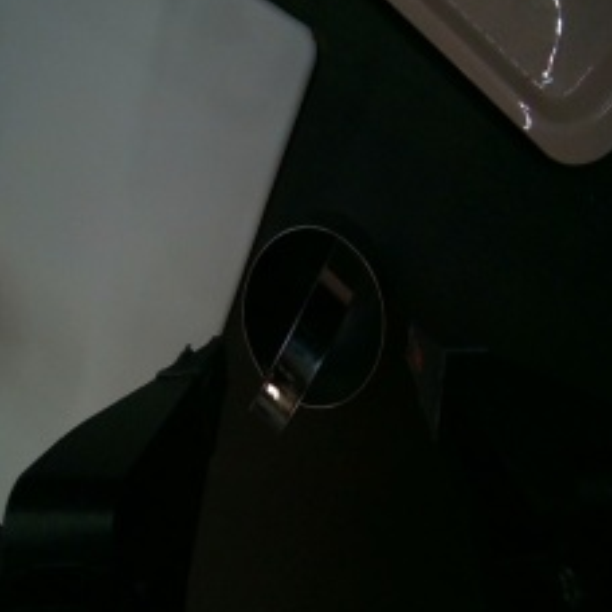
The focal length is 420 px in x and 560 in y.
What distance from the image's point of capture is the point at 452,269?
212 millimetres

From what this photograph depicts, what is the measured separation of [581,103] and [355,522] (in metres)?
0.20

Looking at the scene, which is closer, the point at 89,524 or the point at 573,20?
the point at 89,524

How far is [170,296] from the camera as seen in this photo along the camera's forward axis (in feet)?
0.79

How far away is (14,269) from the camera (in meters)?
0.26

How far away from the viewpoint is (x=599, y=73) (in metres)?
0.19

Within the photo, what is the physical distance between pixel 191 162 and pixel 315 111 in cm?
6.8

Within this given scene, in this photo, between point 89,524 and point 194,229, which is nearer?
point 89,524

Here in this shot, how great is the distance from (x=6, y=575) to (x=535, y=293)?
21.5cm

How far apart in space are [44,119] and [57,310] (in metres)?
0.09

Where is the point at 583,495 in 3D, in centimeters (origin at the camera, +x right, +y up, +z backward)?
(4.7, -2.4, -7.2)

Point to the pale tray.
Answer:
(519, 55)

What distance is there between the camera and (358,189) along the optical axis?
8.47 inches

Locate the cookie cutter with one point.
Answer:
(318, 326)

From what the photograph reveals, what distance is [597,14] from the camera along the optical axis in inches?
7.20

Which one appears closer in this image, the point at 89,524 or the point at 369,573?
the point at 89,524

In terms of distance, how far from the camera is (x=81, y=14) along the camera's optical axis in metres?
0.22

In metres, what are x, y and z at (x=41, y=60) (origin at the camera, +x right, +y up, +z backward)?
(-0.150, 0.104, -0.231)

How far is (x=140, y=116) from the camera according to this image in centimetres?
22.5

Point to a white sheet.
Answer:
(114, 199)

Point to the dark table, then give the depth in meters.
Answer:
(487, 280), 0.209 meters
